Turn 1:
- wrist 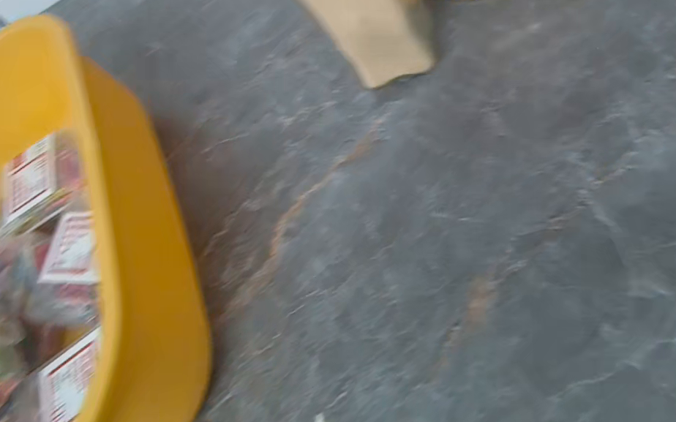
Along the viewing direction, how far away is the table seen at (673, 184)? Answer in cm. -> About 17.5 centimeters.
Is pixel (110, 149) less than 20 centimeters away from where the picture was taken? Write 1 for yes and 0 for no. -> 0
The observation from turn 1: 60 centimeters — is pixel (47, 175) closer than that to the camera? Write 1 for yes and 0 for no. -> 1
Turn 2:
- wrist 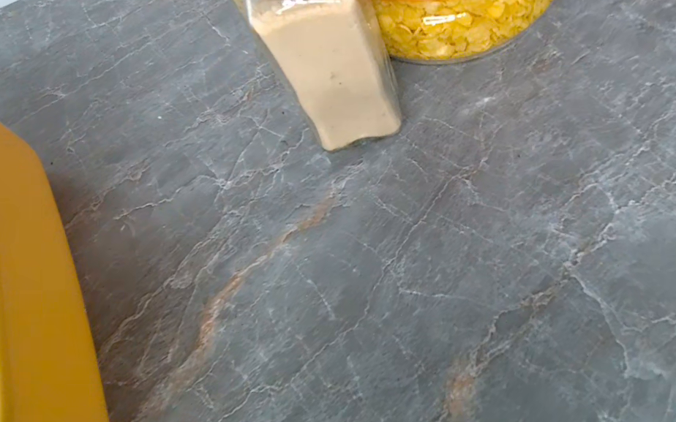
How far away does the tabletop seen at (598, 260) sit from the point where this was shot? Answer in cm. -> About 18.4 centimeters.
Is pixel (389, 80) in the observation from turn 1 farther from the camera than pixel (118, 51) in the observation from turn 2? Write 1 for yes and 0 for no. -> 0
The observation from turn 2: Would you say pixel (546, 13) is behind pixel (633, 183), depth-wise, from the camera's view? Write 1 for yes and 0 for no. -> 1
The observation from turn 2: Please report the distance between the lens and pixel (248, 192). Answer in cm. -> About 26.0 centimeters.
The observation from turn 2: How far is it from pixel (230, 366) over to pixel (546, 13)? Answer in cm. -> About 22.2 centimeters.
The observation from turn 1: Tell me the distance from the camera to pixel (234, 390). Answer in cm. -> About 25.6 centimeters.
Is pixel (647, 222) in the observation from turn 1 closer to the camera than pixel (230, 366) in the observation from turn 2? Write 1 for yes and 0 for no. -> 1
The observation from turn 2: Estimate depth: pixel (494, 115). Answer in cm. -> About 22.9 centimeters.
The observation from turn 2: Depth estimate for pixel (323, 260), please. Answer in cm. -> About 22.9 centimeters.
